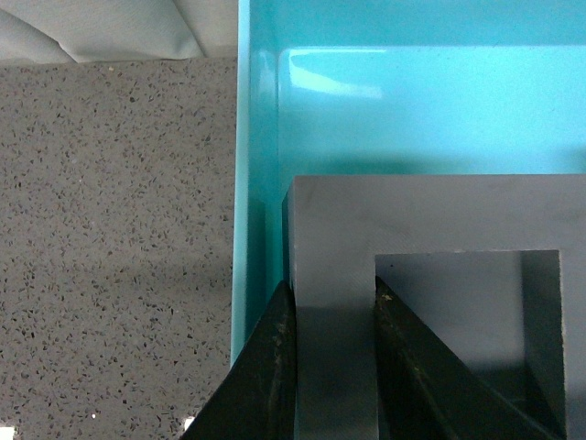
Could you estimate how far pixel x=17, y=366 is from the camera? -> 194 millimeters
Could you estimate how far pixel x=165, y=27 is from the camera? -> 205 millimeters
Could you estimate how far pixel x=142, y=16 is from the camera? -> 191 millimeters
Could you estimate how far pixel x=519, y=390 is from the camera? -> 104 millimeters
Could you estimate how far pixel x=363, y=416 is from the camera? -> 86 millimeters
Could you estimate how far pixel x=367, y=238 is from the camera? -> 89 millimeters
